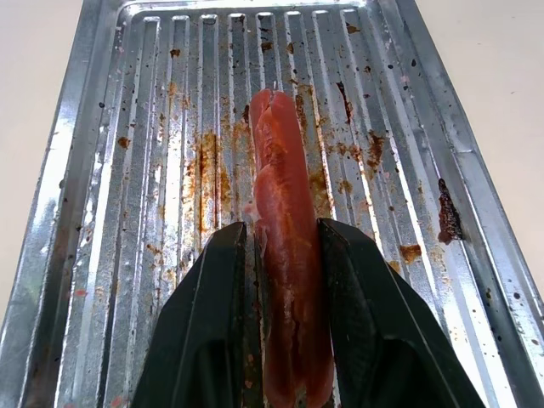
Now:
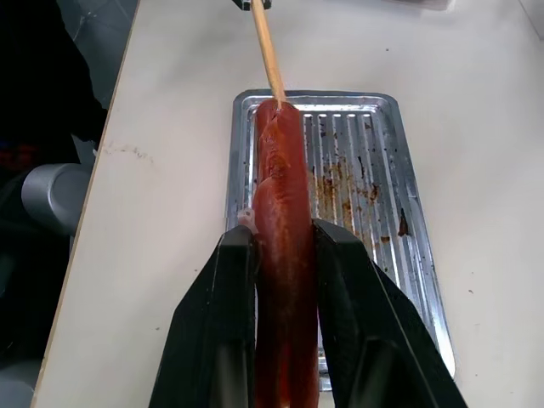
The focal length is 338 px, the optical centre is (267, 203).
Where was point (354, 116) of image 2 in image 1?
[327, 12]
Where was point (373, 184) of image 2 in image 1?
[372, 133]
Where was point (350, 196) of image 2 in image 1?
[325, 161]
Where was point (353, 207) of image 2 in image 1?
[332, 184]
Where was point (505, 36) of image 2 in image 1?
out of view
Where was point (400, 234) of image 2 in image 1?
[445, 237]
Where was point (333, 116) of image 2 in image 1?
[286, 15]
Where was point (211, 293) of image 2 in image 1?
on the gripper
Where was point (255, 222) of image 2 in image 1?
on the gripper
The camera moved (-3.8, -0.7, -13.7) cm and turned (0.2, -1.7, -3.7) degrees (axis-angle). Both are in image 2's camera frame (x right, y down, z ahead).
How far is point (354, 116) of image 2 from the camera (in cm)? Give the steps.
Match in image 1: (327, 12)
Lens distortion: small
Corrected for the turn = (327, 12) rotated by (-0.2, 1.7, 3.7) degrees = (350, 17)
Disparity in y = 17 − 116 = -99 px
Pixels from centre = 17 − 203 = -186 px
Depth = (focal length × move down − pixels from centre × move ahead) ÷ disparity = (338 × (-0.7) − (-186) × (-13.7)) ÷ (-99) = (-236.6 − 2548.2) ÷ (-99) = -2784.8 ÷ (-99) = 28.1 cm
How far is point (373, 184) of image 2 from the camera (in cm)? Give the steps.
Match in image 1: (372, 133)
Lens distortion: small
Corrected for the turn = (372, 133) rotated by (-0.2, 1.7, 3.7) degrees = (387, 141)
Disparity in y = 141 − 184 = -43 px
Pixels from centre = 141 − 203 = -62 px
Depth = (focal length × move down − pixels from centre × move ahead) ÷ disparity = (338 × (-0.7) − (-62) × (-13.7)) ÷ (-43) = (-236.6 − 849.4) ÷ (-43) = -1086 ÷ (-43) = 25.3 cm
